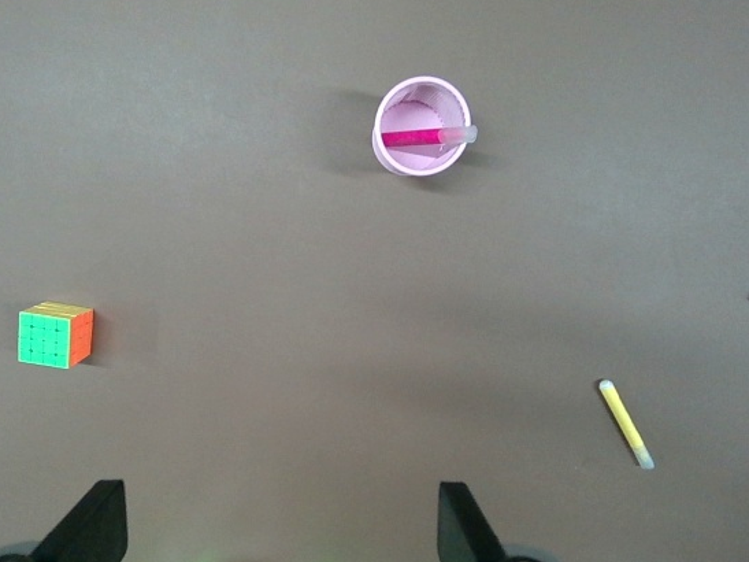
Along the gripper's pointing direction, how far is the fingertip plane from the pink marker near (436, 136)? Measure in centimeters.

Looks like 37.1 cm.

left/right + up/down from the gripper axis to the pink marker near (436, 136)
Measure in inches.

Shift 5.0 in right and 8.0 in up.

